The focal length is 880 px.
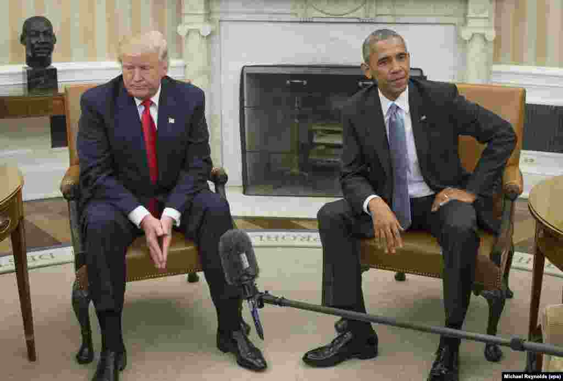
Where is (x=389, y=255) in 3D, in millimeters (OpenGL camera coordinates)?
(387, -234, -3156)

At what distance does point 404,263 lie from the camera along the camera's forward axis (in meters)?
3.15

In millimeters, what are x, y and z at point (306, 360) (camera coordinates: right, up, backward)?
(89, -606, -3146)

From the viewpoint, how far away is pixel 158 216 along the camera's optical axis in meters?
3.33

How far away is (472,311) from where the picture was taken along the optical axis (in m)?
3.69

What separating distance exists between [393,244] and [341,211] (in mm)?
228

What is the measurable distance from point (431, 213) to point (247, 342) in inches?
32.3

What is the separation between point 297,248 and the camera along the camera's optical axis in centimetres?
454

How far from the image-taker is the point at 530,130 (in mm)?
5410

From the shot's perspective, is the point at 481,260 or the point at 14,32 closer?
the point at 481,260

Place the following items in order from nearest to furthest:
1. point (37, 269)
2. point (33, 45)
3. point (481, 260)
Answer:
1. point (481, 260)
2. point (37, 269)
3. point (33, 45)

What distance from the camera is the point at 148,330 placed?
3.51 metres

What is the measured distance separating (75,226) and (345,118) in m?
1.08

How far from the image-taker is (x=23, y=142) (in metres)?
5.48

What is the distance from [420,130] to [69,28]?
3.00 meters

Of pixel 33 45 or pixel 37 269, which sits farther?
pixel 33 45

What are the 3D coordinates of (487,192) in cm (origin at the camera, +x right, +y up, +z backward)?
(75, -1, -322)

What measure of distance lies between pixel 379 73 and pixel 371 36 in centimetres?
15

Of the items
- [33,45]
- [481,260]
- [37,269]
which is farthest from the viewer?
[33,45]

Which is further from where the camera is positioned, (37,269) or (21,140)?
(21,140)

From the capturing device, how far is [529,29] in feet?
17.5

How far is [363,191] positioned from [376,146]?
18cm

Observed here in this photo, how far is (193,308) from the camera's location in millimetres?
3730
